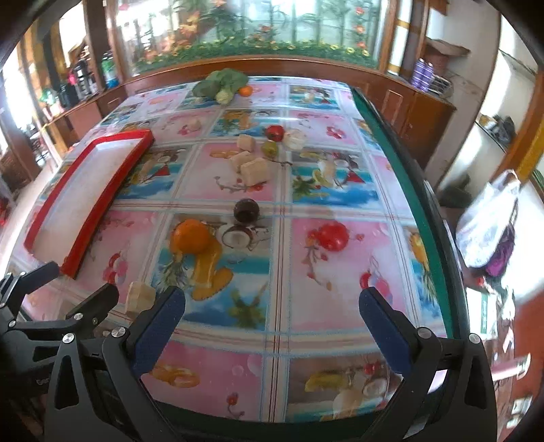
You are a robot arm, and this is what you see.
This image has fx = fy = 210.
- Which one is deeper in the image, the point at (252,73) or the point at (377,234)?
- The point at (252,73).
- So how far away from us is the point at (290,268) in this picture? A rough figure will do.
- 8 in.
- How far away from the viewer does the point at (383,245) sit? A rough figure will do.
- 8 in.
